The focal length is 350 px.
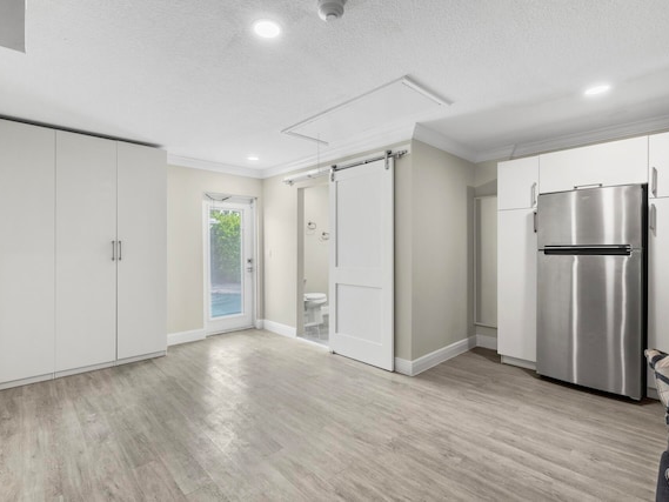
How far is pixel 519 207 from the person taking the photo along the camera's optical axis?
3.72m

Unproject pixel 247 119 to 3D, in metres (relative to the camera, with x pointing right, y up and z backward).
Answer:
(-0.83, 1.25, -3.28)

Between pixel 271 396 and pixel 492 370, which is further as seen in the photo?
pixel 492 370

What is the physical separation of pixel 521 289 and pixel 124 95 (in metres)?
4.16

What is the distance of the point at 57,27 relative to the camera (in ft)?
6.13

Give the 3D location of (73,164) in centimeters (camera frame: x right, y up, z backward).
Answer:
(-265, 88, -345)

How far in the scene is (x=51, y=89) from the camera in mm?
2622

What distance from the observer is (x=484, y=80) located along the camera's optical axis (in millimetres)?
2549

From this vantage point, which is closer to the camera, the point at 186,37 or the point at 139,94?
the point at 186,37

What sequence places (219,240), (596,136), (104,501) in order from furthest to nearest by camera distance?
1. (219,240)
2. (596,136)
3. (104,501)

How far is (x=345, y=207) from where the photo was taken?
4.14 meters

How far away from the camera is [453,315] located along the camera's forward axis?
419 cm

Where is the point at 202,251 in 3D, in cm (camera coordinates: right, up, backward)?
(-189, 0, -493)

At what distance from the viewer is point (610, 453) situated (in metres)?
2.23

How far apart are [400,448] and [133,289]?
3.25 meters

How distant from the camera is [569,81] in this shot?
8.43ft

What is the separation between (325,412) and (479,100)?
284 cm

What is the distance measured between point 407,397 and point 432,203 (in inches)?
79.1

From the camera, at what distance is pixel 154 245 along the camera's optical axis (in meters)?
4.02

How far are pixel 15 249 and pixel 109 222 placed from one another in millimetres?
814

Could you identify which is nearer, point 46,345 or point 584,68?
point 584,68

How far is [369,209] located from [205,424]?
260cm

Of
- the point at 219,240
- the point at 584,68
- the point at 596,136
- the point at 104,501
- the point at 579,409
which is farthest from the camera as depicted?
the point at 219,240
